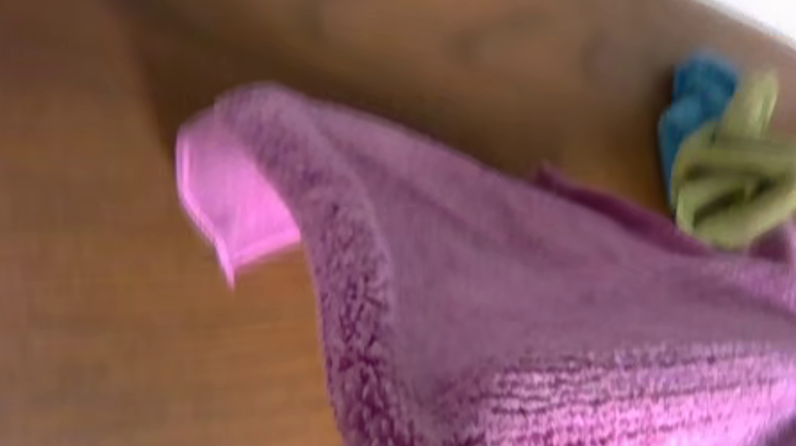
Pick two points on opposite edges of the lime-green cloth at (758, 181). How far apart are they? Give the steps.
Actual size ≈ 10.3 cm
Endpoints: (703, 126), (791, 215)
Apparent size = √((791 − 703)² + (215 − 126)²) = 125 px
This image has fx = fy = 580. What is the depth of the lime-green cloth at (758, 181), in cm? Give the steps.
Depth = focal length × actual size / apparent size = 580 × 10.3 / 125 = 47.8 cm
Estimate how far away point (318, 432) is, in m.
0.30
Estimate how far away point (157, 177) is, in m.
0.25
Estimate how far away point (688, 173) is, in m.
0.50
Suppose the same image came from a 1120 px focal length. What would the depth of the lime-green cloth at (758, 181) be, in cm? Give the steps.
Depth = focal length × actual size / apparent size = 1120 × 10.3 / 125 = 92.3 cm
